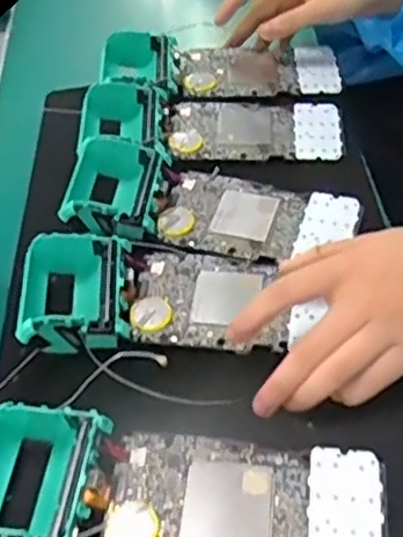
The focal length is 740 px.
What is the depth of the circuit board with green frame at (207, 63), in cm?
60.6
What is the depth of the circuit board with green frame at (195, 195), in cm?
49.0
